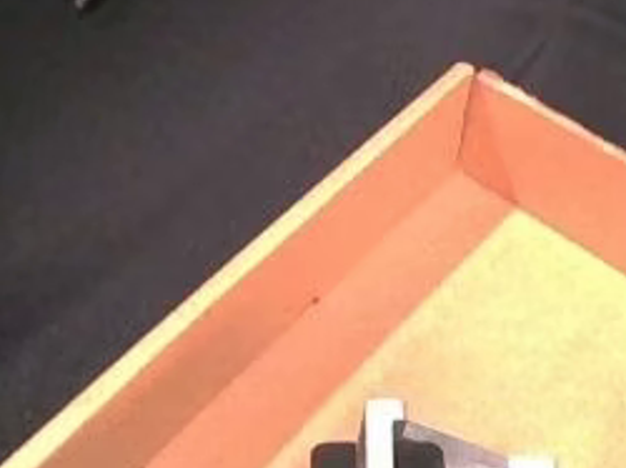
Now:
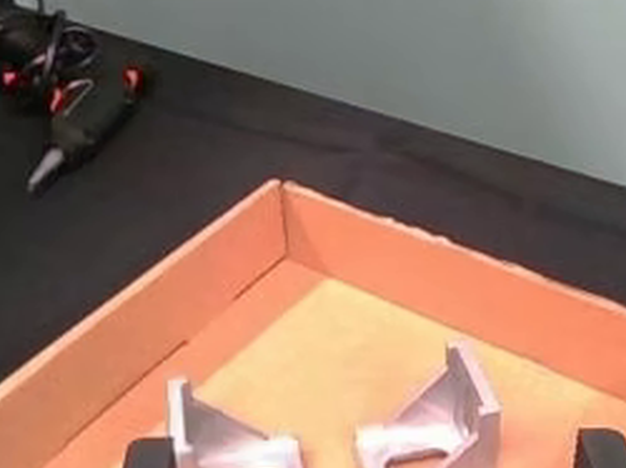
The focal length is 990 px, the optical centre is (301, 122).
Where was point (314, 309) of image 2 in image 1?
[500, 261]
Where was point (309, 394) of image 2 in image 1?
[505, 419]
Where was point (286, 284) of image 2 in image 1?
[459, 215]
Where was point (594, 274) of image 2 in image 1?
out of view
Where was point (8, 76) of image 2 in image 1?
out of view
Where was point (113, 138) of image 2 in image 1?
out of view
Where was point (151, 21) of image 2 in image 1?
out of view
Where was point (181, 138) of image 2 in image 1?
out of view
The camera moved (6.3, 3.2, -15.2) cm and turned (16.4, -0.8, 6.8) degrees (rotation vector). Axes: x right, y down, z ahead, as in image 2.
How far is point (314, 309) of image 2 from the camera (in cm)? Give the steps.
Match in image 1: (500, 261)
Lens distortion: small
Corrected for the turn = (500, 261) rotated by (-16.4, 0.8, -6.8) degrees = (566, 542)
Shift in x = 566 - 314 = 252 px
Pixels from centre = 566 - 301 = 265 px
Depth = (focal length * move right - pixels from centre * move ahead) / shift = (990 * 6.3 - 265 * (-15.2)) / 252 = (6237 - (-4028)) / 252 = 10265 / 252 = 40.7 cm
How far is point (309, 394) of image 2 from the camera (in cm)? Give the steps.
Match in image 1: (505, 419)
Lens distortion: small
Corrected for the turn = (505, 419) rotated by (-16.4, 0.8, -6.8) degrees = (606, 735)
Shift in y = 735 - 394 = 341 px
Pixels from centre = 735 - 122 = 613 px
Depth = (focal length * move down - pixels from centre * move ahead) / shift = (990 * 3.2 - 613 * (-15.2)) / 341 = (3168 - (-9317.6)) / 341 = 12485.6 / 341 = 36.6 cm
